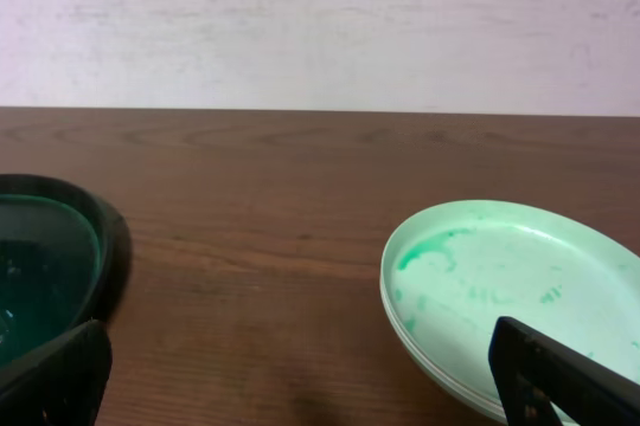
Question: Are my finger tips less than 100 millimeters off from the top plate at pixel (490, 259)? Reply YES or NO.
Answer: NO

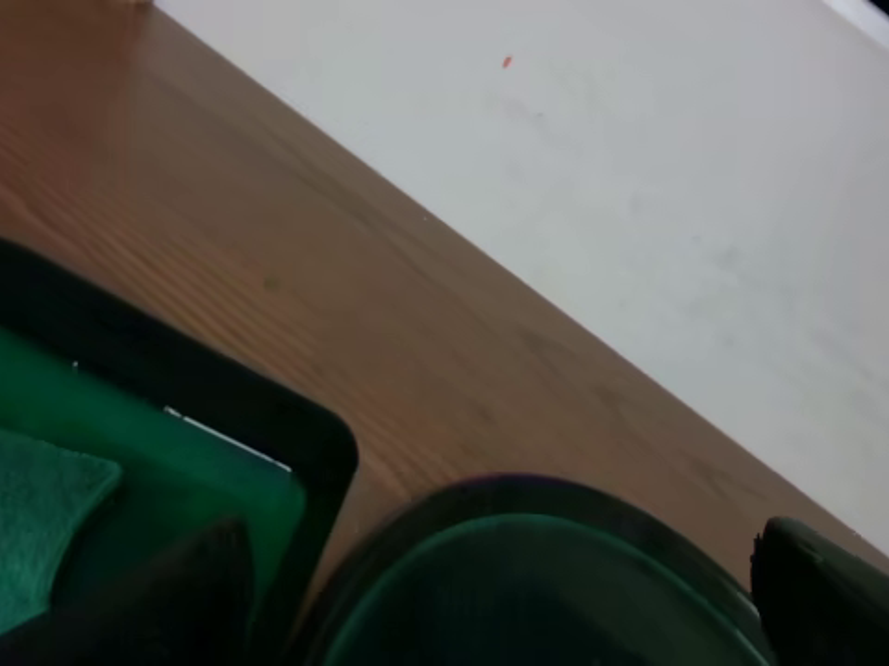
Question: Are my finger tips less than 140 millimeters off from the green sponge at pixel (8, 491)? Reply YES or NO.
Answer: NO

